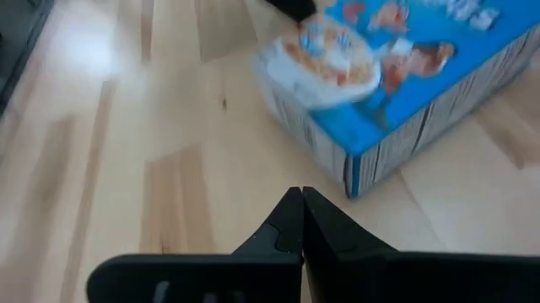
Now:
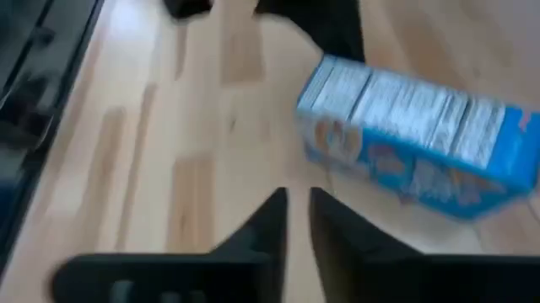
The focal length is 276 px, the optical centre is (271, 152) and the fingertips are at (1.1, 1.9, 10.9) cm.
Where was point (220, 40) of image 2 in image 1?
[196, 15]
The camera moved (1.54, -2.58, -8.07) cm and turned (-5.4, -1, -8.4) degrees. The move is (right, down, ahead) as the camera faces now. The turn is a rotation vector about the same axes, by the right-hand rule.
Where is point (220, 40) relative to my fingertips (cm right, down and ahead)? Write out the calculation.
Same point in image 1: (196, 15)
Lens distortion: small
With the camera's turn undone = (196, 15) rotated by (5.4, 1, 8.4) degrees = (221, -28)
Shift in y = -28 - 40 = -68 px
Pixels from centre = -28 - 152 = -180 px
Depth = (focal length · move down - pixels from centre · move ahead) / shift = (276 · (-2.58) - (-180) · (-8.07)) / (-68) = (-712.08 - 1452.6) / (-68) = -2164.68 / (-68) = 31.8 cm
Right of the camera ≈ -6.0 cm
Down from the camera ≈ -13.0 cm
From the fingertips = (right, down, depth) - fingertips = (-6.0, -13.0, 31.8) - (1.1, 1.9, 10.9) = (-7.1, -14.9, 20.9) cm
Is that point where the fingertips would close? no
